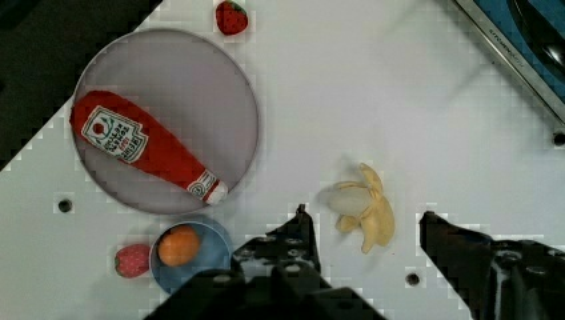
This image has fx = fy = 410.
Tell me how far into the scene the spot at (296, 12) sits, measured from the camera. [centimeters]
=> 58.6 centimeters
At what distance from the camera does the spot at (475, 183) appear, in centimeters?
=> 58.6 centimeters
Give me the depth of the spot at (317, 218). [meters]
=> 0.587 meters
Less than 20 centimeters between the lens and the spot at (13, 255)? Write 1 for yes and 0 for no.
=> 0
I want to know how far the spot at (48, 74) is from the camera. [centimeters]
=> 125.8 centimeters
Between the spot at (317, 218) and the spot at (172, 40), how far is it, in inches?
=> 12.6 inches
